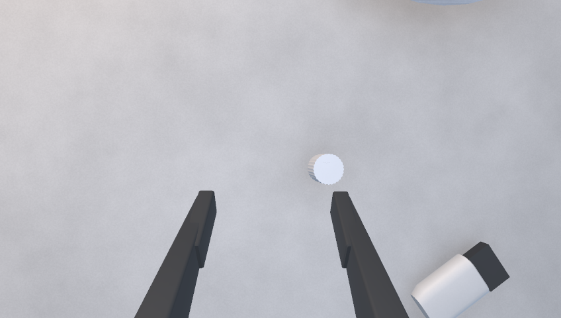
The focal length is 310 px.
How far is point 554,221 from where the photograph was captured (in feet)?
0.612

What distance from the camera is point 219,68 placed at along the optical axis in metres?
0.169

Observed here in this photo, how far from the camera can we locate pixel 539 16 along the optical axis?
0.607ft

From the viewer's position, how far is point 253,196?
0.171 meters

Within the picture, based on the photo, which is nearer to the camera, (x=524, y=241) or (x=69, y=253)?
(x=69, y=253)

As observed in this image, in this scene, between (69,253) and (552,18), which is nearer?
(69,253)

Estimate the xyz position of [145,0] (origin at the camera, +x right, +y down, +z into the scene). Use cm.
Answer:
(-7.3, -8.5, 16.6)

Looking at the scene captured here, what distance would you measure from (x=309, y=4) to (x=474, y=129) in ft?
0.394

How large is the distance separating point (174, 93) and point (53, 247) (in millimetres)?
103

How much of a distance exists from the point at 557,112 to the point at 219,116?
202 mm

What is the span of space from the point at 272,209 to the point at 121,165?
85 mm

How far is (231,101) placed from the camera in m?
0.170

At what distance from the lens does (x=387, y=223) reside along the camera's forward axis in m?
0.178

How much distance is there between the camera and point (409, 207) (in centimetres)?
17.9

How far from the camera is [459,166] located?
0.595 feet

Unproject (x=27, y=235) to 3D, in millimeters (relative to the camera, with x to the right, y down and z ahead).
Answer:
(-133, 40, 161)
